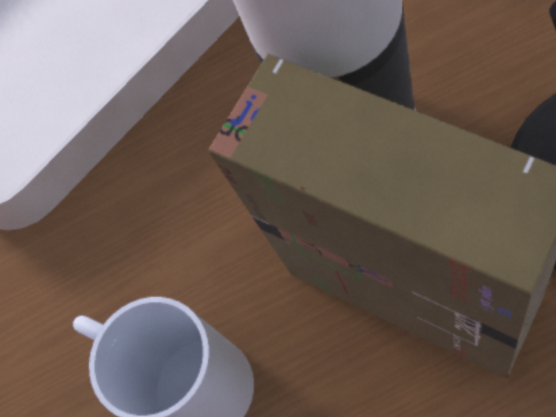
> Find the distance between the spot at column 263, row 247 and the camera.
56.7 cm
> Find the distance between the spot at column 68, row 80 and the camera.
65.2 cm
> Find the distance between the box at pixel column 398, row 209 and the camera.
34.3 cm
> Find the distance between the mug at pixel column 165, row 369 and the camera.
54.5 cm
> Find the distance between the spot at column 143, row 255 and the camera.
58.4 cm
